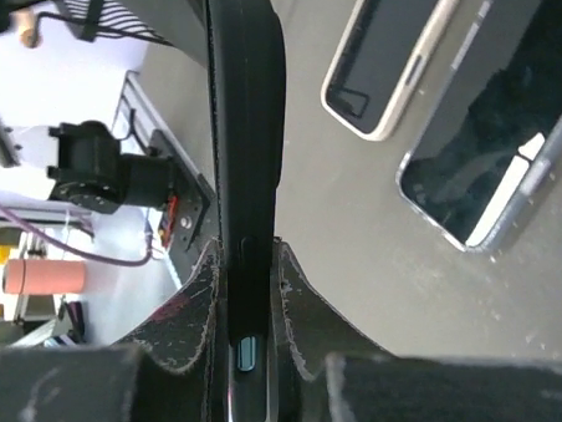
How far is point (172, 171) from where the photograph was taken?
0.589 meters

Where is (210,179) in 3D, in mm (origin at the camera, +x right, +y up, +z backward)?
(-78, 35, -537)

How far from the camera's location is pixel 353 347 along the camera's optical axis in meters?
0.076

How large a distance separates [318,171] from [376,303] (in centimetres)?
11.3

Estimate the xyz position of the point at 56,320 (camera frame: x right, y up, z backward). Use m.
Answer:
(-0.414, -0.201, -0.893)

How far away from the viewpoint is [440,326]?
283mm

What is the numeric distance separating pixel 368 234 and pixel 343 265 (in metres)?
0.032

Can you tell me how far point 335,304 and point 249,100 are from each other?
288 millimetres

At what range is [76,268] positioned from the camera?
91.0cm

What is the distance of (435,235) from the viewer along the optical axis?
0.290 meters

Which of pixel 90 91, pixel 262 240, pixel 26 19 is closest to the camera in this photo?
pixel 262 240

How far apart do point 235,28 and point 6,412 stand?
0.224 feet

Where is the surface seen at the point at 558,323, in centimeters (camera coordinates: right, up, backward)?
(12.9, -5.2, -23.1)

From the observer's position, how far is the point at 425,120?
0.950 ft

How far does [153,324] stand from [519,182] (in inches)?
8.30

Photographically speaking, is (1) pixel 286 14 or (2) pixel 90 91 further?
(2) pixel 90 91

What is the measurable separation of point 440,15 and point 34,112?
706 mm

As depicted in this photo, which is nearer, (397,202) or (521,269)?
(521,269)

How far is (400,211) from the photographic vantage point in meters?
0.312

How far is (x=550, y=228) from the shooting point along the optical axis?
236 millimetres

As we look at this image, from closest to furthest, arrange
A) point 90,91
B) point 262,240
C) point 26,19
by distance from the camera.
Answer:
point 262,240 → point 26,19 → point 90,91

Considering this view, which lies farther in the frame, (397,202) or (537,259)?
(397,202)

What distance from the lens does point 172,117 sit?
64.3 cm
